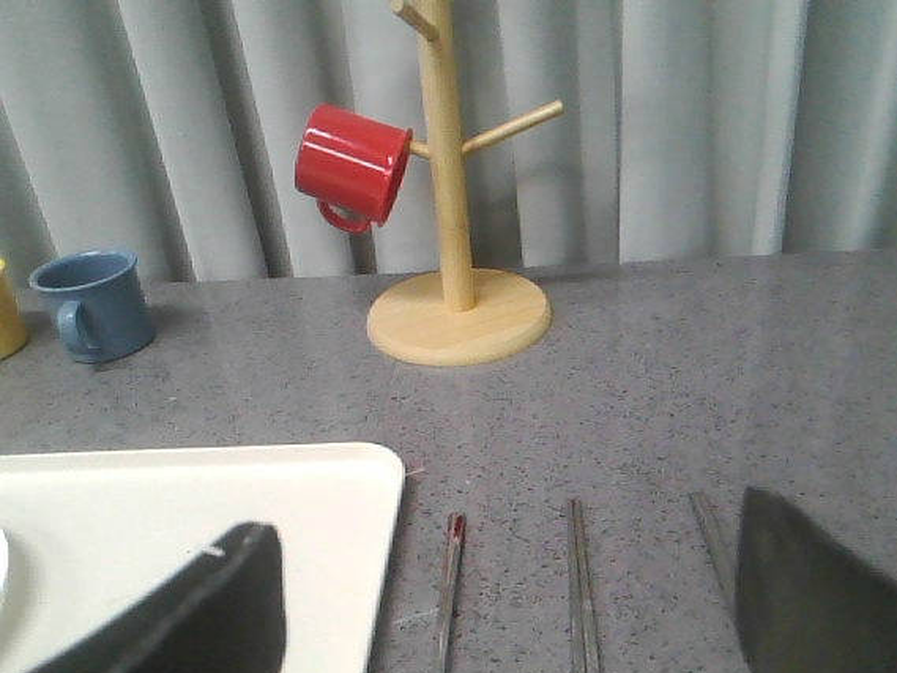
Please estimate how far the tray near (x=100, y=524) lies ahead of the gripper tips along its pointing axis. Give it in millimetres.

280

Which way should the end effector shift to line up with the tray, left or right?

left

